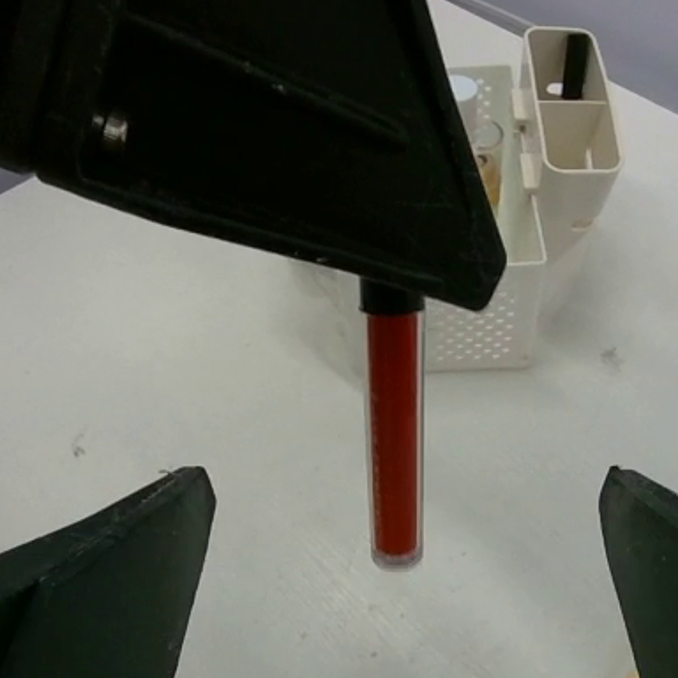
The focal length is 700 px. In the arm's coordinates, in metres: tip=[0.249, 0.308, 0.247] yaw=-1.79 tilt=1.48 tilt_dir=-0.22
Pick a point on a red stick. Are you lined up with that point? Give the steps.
Red stick: pixel (398, 433)
Spot straight below the gripper: (403, 500)
Offset right in the picture ≈ 0.000 m
Offset up in the picture ≈ 0.009 m
Picture right, in the arm's axes = (cos(yaw), sin(yaw)) = (cos(-1.79), sin(-1.79)) = (-0.217, -0.976)
Picture up, in the arm's axes = (-sin(yaw), cos(yaw)) = (0.976, -0.217)
Move = offset right · picture right + offset up · picture up = 0.000 · (-0.217, -0.976) + 0.009 · (0.976, -0.217) = (0.009, -0.002) m
Goal = tip + move = (0.249, 0.308) + (0.009, -0.002) = (0.258, 0.306) m
Distance to move = √(0.009² + (-0.002)²) = 0.009 m
Lined up (within 0.02 m)? 0.009 < 0.02, so yes
